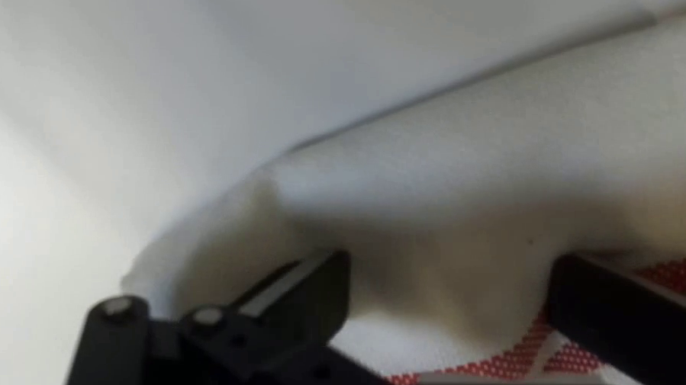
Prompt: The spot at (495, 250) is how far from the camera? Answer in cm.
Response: About 14.5 cm

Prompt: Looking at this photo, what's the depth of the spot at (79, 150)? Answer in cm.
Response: About 14.8 cm

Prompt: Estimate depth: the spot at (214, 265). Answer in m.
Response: About 0.146 m

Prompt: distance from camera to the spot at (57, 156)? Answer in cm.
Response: About 14.8 cm

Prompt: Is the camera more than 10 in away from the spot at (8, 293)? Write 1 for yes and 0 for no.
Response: 0

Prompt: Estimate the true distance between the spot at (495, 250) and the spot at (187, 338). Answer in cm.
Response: About 8.0 cm

